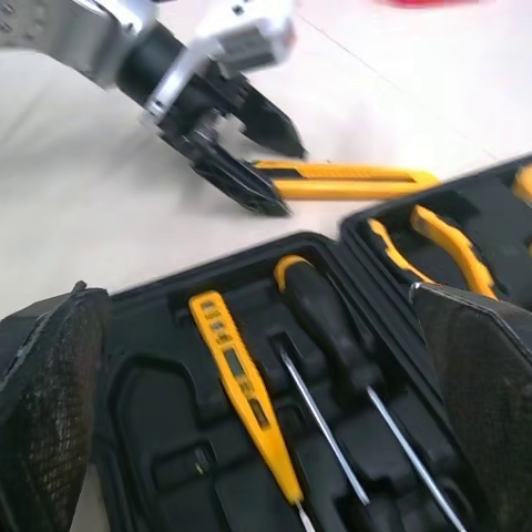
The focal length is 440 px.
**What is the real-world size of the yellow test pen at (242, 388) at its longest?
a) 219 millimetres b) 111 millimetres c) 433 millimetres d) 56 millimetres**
b) 111 millimetres

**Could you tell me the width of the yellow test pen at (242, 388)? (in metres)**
0.016 metres

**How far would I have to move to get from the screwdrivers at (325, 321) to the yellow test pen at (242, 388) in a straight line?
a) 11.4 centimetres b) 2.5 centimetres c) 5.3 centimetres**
c) 5.3 centimetres

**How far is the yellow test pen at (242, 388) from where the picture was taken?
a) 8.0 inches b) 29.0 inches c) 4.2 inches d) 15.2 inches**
a) 8.0 inches

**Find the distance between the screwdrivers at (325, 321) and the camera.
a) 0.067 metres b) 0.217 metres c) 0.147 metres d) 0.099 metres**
b) 0.217 metres

